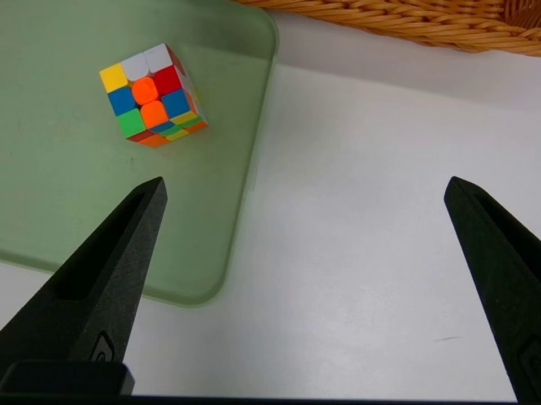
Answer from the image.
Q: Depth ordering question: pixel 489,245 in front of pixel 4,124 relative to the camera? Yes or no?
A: Yes
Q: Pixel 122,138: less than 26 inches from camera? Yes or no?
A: Yes
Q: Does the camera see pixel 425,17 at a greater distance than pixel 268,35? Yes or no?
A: No
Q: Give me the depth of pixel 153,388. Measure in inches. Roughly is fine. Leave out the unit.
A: 13
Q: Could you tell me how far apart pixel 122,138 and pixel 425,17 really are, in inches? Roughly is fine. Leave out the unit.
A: 10
